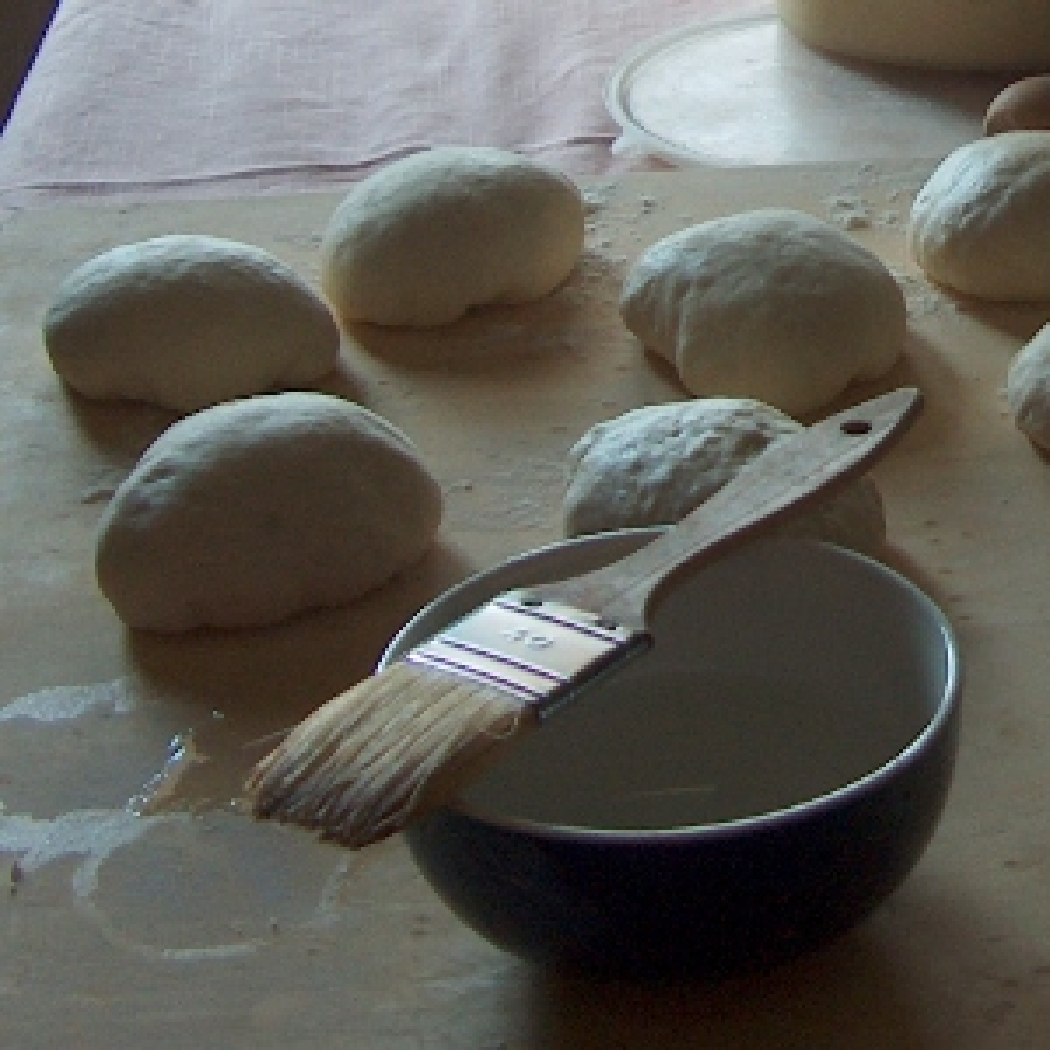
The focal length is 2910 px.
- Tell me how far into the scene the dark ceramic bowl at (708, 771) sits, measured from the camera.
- Approx. 72.9 centimetres
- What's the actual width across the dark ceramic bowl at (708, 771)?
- Approx. 14.1 centimetres
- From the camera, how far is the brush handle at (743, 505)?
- Approx. 72.9 centimetres
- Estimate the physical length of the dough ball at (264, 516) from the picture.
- Approx. 10.3 centimetres
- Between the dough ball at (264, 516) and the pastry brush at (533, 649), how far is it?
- Approx. 23.0 centimetres
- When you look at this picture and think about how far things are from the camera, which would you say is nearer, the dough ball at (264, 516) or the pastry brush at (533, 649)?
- The pastry brush
